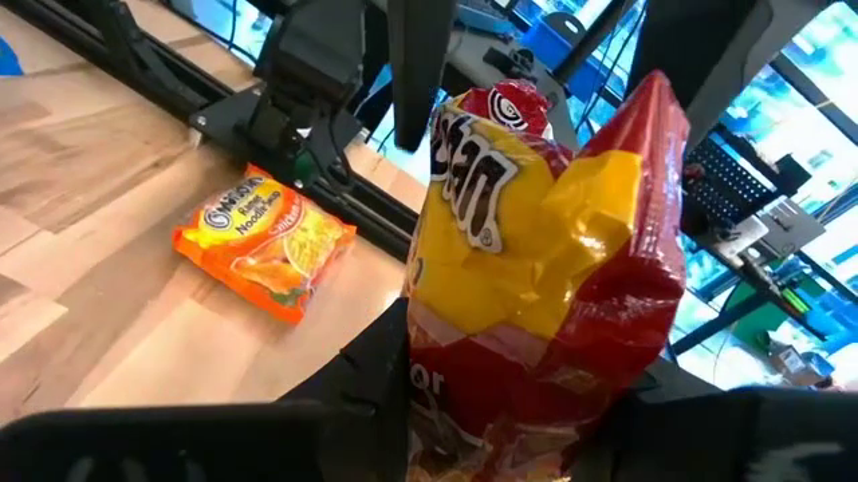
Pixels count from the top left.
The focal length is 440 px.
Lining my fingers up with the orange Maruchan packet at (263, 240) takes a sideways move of 14.9cm left.
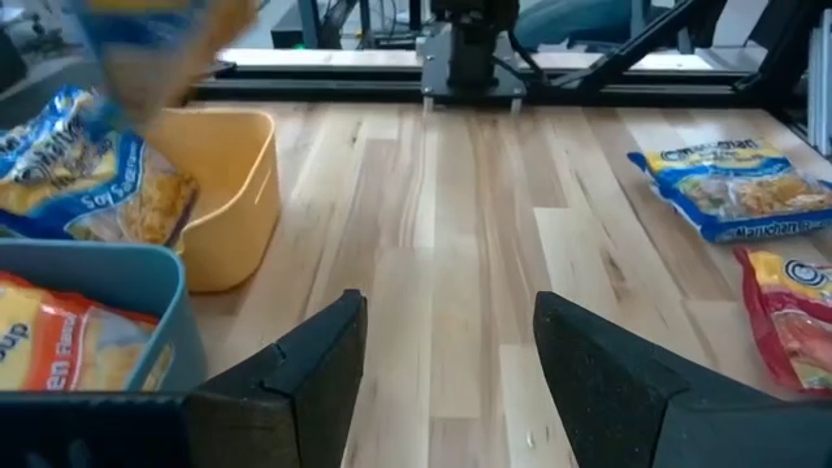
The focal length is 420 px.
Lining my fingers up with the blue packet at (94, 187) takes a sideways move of 23.9cm left.
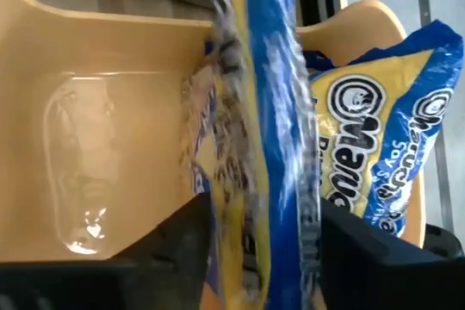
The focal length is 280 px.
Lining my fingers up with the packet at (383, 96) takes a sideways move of 4.7cm right.
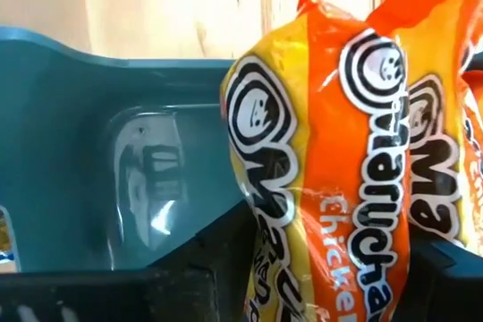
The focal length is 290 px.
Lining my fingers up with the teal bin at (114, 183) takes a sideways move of 10.3cm left.
